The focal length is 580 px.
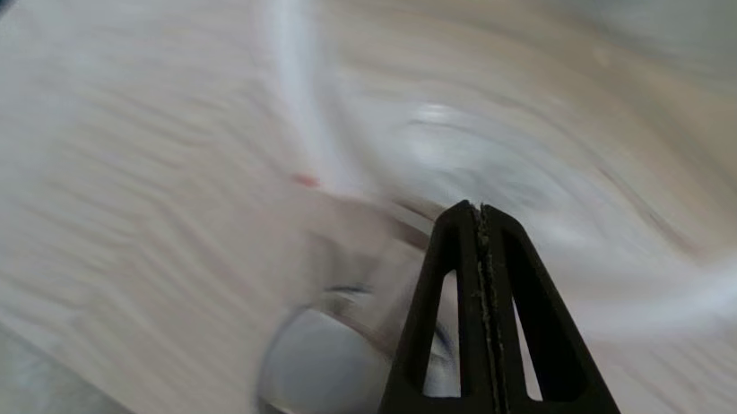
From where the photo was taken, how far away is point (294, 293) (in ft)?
1.33

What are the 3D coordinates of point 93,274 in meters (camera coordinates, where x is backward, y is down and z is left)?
(-0.417, 0.048, 0.189)

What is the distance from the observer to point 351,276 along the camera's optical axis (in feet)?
1.34

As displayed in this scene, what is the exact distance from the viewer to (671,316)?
1.269 feet

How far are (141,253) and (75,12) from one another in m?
0.20

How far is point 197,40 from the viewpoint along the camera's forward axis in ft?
1.52

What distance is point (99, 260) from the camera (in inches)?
16.51

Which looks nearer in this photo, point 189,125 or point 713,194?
point 713,194

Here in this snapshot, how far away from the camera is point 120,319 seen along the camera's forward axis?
16.05 inches

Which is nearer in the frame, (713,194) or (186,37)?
(713,194)

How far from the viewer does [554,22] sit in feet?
1.38

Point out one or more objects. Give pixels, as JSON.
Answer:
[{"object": "cup", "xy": [323, 385]}]

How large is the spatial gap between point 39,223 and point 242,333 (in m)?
0.17

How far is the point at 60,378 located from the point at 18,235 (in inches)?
33.60

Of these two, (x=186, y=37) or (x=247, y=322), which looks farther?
(x=186, y=37)

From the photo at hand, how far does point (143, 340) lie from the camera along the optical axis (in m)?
0.40

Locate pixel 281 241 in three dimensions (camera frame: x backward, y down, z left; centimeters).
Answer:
(-41.7, 2.5, 6.1)

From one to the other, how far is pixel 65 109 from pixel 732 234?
1.571ft
